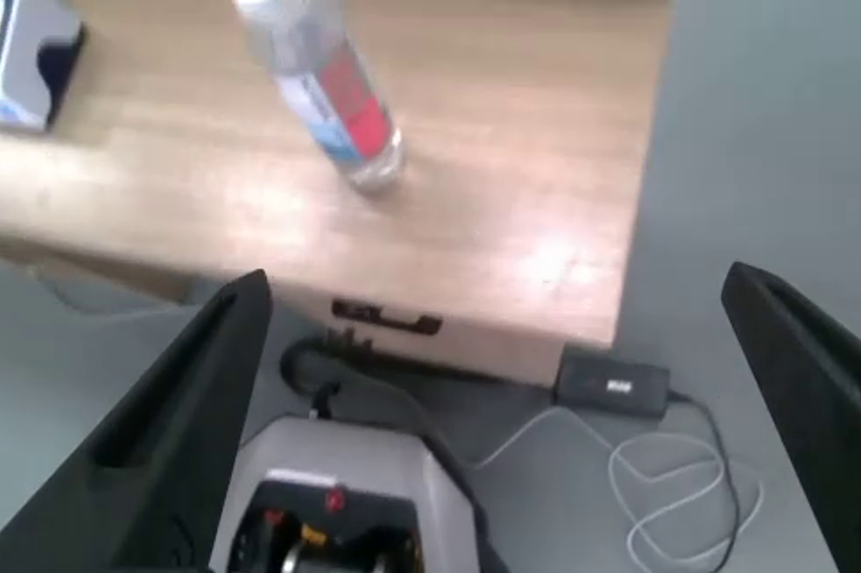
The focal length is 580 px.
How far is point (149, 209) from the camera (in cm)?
49.3
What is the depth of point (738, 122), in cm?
122.9
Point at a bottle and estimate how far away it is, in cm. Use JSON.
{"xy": [296, 27], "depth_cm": 30.1}
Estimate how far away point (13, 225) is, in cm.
51.3
